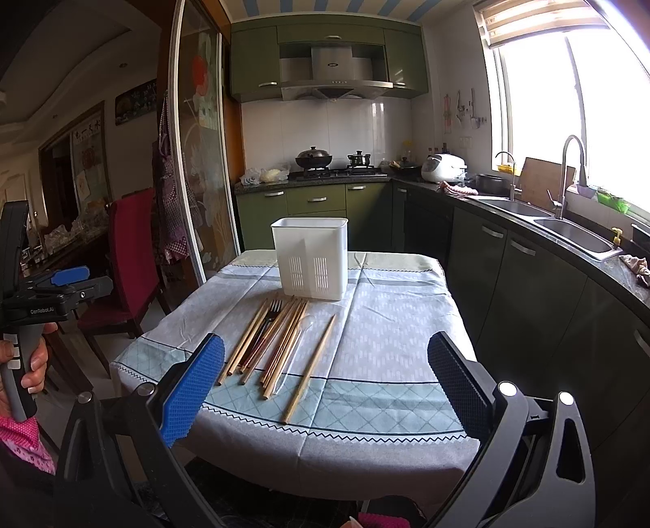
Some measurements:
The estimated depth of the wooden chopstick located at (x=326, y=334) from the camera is 417 mm.
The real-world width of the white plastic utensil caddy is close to 143 mm.
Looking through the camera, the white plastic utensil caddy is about 470 mm away.
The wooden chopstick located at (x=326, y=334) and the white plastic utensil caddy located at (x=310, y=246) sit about 165 mm from each other.
